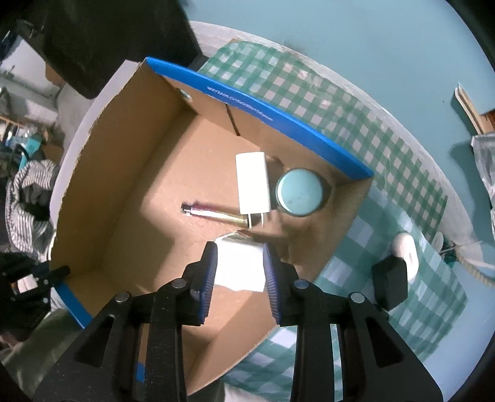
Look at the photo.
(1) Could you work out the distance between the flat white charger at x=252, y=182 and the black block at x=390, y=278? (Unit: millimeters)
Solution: Somewhere around 204 millimeters.
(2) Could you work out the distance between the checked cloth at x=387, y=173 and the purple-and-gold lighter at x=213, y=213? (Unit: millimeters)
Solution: Somewhere around 621 millimeters.
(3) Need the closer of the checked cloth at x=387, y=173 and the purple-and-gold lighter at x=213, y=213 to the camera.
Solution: It looks like the purple-and-gold lighter is nearer.
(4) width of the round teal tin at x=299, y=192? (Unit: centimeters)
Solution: Approximately 4.4 centimeters.
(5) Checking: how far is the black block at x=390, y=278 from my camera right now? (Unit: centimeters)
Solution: About 16.3 centimeters.
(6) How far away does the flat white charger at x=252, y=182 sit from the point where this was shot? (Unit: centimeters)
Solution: It's 17.6 centimeters away.
